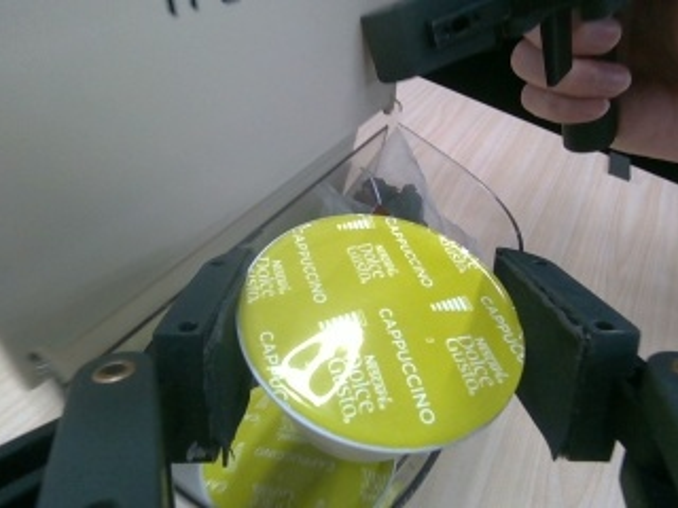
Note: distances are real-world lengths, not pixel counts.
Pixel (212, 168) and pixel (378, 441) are 0.08m apart.
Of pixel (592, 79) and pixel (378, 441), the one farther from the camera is pixel (592, 79).
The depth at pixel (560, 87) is 0.18m.
